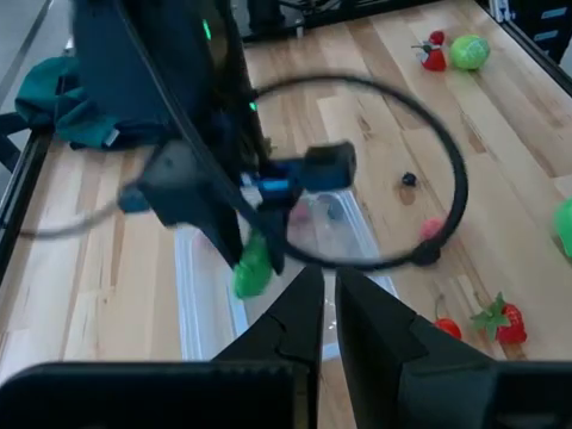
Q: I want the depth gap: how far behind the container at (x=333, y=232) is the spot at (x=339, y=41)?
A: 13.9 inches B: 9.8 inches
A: B
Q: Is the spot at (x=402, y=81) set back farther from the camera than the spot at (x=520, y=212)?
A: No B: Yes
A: B
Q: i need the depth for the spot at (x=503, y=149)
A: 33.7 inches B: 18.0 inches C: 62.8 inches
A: B
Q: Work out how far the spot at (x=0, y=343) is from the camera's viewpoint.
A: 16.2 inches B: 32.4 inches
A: A
